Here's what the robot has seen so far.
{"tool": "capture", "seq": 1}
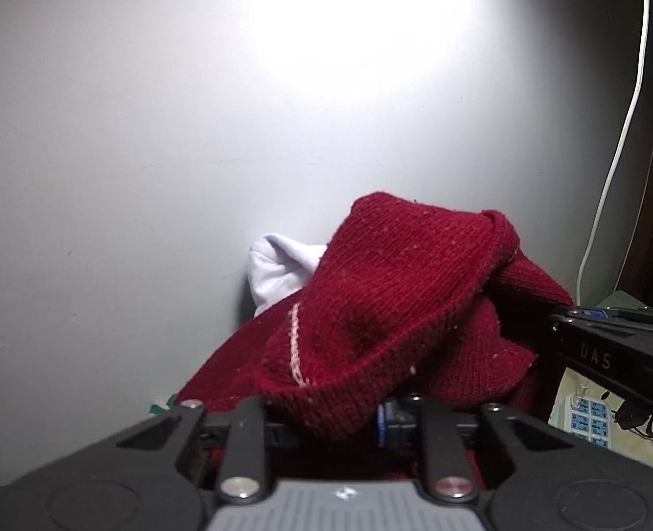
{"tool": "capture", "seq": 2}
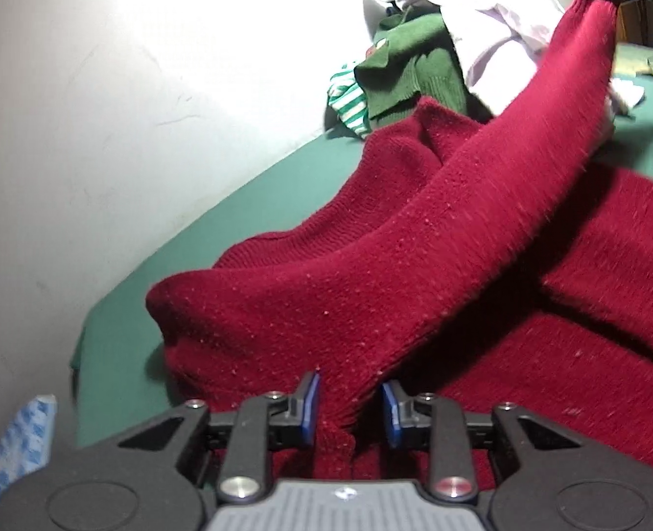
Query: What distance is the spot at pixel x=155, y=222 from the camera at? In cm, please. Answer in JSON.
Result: {"answer_cm": 44.2}
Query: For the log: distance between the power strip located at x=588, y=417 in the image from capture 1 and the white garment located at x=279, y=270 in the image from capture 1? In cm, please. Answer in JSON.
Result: {"answer_cm": 54.4}
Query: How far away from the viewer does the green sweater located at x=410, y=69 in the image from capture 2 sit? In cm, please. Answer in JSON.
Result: {"answer_cm": 34.0}
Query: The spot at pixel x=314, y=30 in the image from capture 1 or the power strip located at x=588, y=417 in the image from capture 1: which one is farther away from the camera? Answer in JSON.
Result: {"answer": "power strip located at x=588, y=417 in the image from capture 1"}
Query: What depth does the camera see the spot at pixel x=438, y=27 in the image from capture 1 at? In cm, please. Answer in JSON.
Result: {"answer_cm": 27.8}
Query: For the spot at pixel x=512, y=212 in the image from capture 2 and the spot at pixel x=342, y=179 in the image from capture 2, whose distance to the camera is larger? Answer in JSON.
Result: {"answer": "spot at pixel x=342, y=179 in the image from capture 2"}
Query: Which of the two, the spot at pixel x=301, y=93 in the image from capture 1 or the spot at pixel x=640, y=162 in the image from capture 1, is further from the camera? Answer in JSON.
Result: {"answer": "spot at pixel x=640, y=162 in the image from capture 1"}
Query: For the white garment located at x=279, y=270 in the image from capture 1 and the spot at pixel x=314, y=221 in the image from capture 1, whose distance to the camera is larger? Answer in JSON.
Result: {"answer": "spot at pixel x=314, y=221 in the image from capture 1"}
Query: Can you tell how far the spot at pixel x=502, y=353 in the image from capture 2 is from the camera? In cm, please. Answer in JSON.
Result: {"answer_cm": 14.8}
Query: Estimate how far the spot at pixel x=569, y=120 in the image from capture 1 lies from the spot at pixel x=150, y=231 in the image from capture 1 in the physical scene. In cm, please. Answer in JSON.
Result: {"answer_cm": 55.9}
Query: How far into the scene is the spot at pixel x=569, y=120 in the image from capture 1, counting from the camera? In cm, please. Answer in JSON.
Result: {"answer_cm": 42.7}
